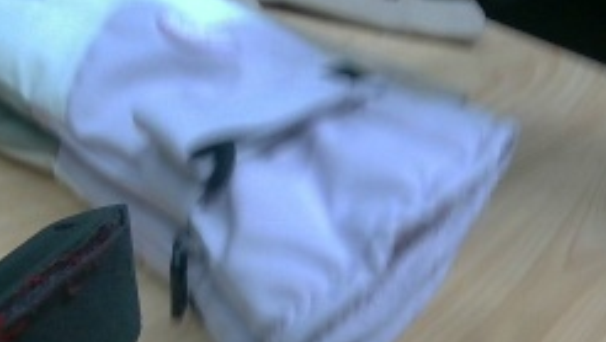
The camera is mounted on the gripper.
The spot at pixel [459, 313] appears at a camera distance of 0.193 metres.
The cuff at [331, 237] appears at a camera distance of 0.161 metres.
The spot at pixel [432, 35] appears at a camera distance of 0.410 metres.
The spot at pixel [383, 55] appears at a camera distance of 0.381 metres.
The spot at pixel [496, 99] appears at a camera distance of 0.345 metres.
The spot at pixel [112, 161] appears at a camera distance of 0.194 metres.
